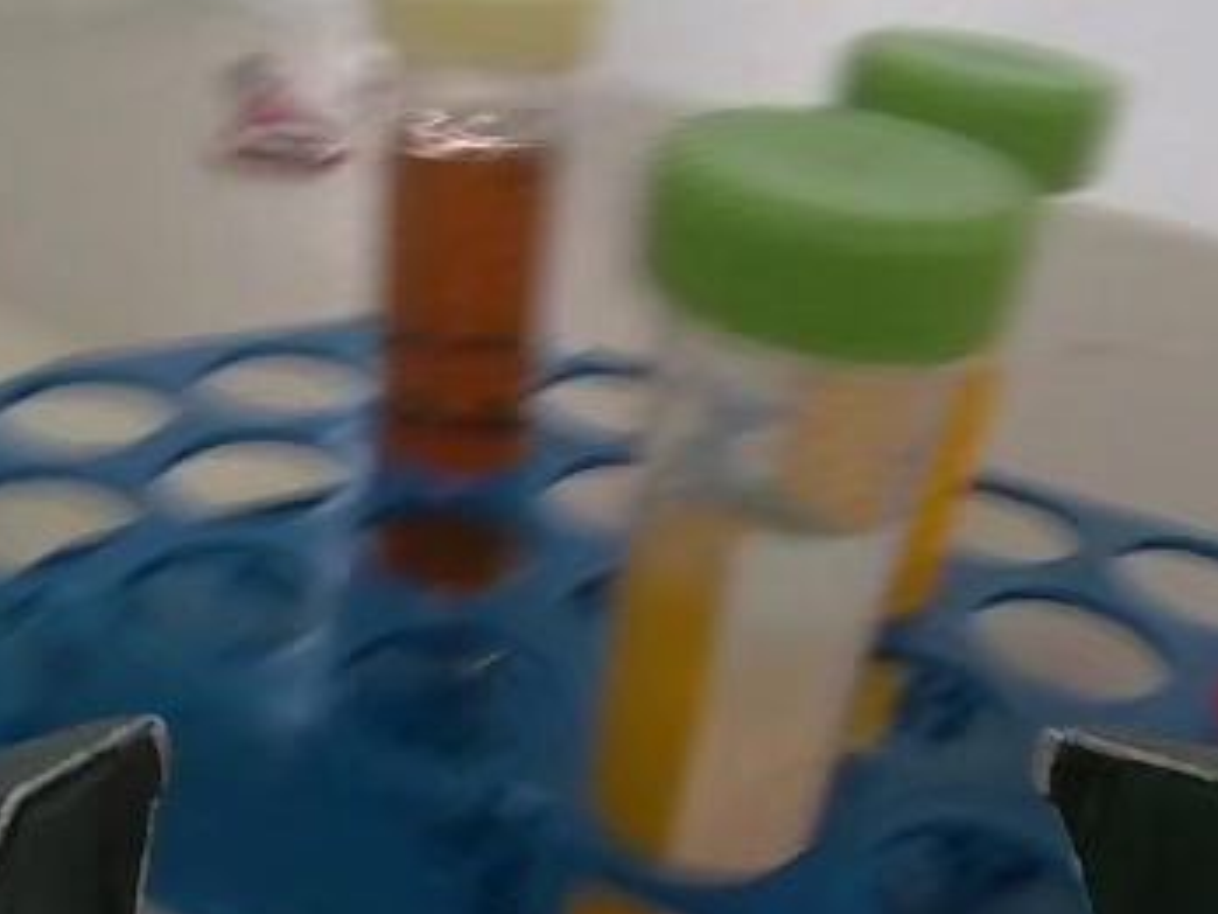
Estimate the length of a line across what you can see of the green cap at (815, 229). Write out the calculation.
Real size ≈ 3.2 cm
Opposite edges: (647, 194), (1017, 272)
Apparent size = sqrt((1017 - 647)^2 + (272 - 194)^2) = 378 px
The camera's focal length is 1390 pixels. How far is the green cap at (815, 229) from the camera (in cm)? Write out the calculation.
Distance = focal length * real size / apparent size = 1390 * 3.2 / 378 = 11.8 cm
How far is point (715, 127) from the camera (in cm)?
12.8
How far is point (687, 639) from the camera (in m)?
0.14
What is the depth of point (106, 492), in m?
0.21
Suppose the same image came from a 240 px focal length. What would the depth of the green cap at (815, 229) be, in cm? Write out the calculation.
Distance = focal length * real size / apparent size = 240 * 3.2 / 378 = 2.0 cm
